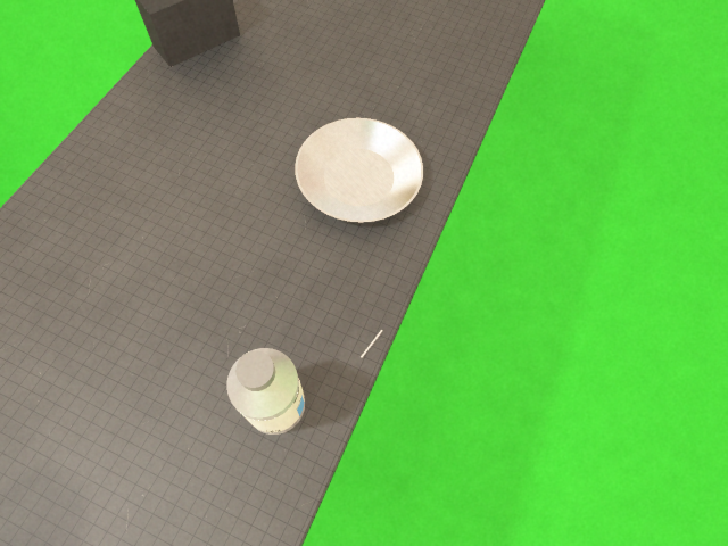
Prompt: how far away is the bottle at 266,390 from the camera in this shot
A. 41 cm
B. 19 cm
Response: A

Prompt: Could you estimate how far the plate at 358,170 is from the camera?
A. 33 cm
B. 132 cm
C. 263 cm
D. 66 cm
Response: D

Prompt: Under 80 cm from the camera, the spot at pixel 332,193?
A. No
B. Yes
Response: B

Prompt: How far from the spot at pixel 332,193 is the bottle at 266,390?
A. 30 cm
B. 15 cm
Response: A

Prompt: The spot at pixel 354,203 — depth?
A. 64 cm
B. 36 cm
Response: A

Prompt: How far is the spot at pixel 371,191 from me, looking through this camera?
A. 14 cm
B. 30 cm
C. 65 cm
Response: C

